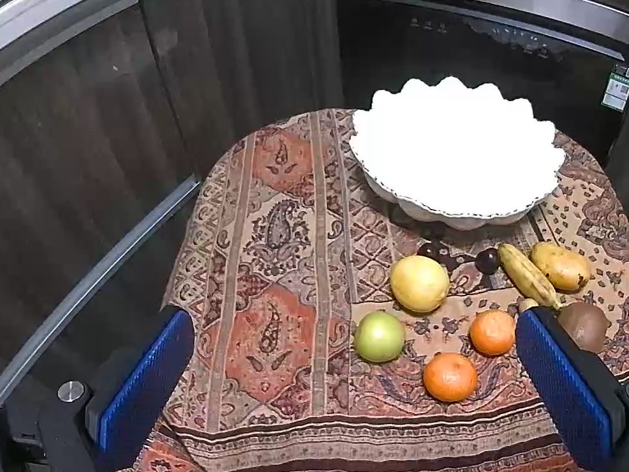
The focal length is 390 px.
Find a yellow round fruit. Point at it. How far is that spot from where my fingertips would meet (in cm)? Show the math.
Where the fingertips would meet: at (353, 299), depth ≈ 13.1 cm
Yellow round fruit: at (421, 280), depth ≈ 37.0 cm
Ahead = object depth − fingertip depth = 37.0 − 13.1 = 23.9 cm
Right of the fingertips ≈ 6.5 cm
Down from the fingertips ≈ 4.6 cm
Distance = √(ahead² + right² + down²) = √(23.9² + 6.5² + 4.6²) = 25.2 cm
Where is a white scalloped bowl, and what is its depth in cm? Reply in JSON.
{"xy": [467, 159], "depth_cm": 55.7}
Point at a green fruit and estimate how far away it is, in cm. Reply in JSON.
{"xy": [378, 341], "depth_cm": 33.5}
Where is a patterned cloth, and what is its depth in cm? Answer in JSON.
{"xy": [293, 465], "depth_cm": 28.3}
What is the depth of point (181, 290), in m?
0.420
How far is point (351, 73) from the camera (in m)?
0.852
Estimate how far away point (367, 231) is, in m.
0.480
